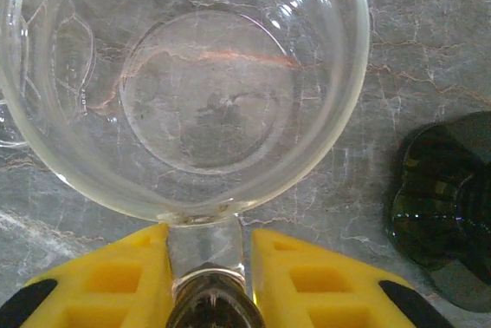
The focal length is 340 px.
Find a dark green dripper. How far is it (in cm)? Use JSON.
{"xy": [440, 172], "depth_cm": 15.0}
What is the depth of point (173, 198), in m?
0.17
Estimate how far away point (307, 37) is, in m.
0.18
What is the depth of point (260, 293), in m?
0.08
